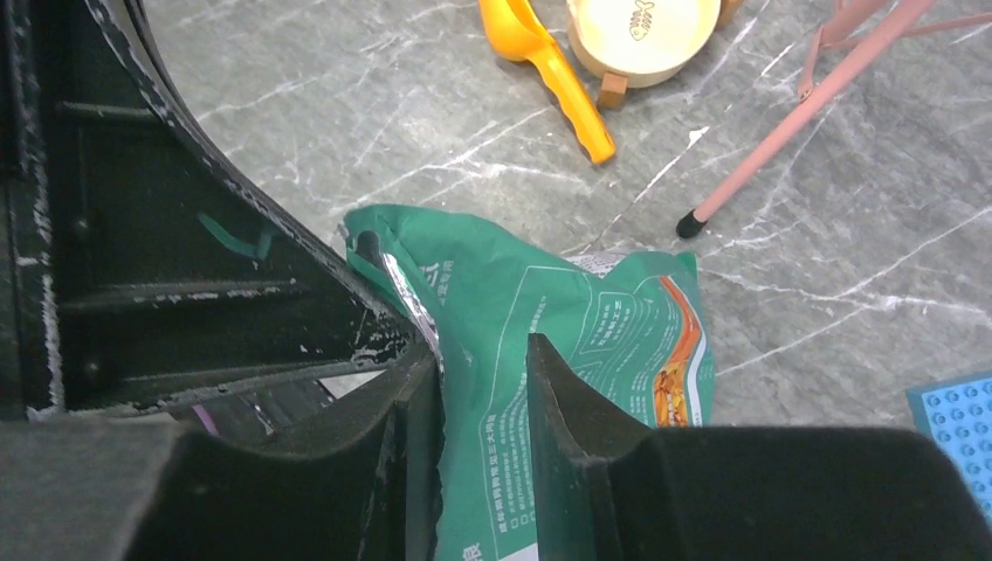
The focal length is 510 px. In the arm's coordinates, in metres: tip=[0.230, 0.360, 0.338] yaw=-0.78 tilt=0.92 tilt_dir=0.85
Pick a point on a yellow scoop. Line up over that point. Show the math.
Yellow scoop: pixel (550, 57)
Going straight down, the gripper lands at: (527, 314)
Error right in the picture ≈ 0.021 m
Error up in the picture ≈ 0.225 m
Picture right, in the arm's axes = (cos(yaw), sin(yaw)) = (cos(-0.78), sin(-0.78)) = (0.711, -0.703)
Picture up, in the arm's axes = (-sin(yaw), cos(yaw)) = (0.703, 0.711)
Move = error right * picture right + error up * picture up = 0.021 * (0.711, -0.703) + 0.225 * (0.703, 0.711) = (0.173, 0.145) m
New position = tip + move = (0.230, 0.360) + (0.173, 0.145) = (0.403, 0.505) m
Length of the move = sqrt(0.173^2 + 0.145^2) = 0.226 m
Lined up already (within 0.02 m)? 0.226 >= 0.02, so no
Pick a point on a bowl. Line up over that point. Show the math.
Bowl: pixel (643, 29)
Going straight down, the gripper lands at: (527, 314)
Error right in the picture ≈ 0.105 m
Error up in the picture ≈ 0.255 m
Picture right, in the arm's axes = (cos(yaw), sin(yaw)) = (cos(-0.78), sin(-0.78)) = (0.711, -0.703)
Picture up, in the arm's axes = (-sin(yaw), cos(yaw)) = (0.703, 0.711)
Move = error right * picture right + error up * picture up = 0.105 * (0.711, -0.703) + 0.255 * (0.703, 0.711) = (0.254, 0.107) m
New position = tip + move = (0.230, 0.360) + (0.254, 0.107) = (0.484, 0.467) m
Length of the move = sqrt(0.254^2 + 0.107^2) = 0.276 m
Lined up already (within 0.02 m)? 0.276 >= 0.02, so no
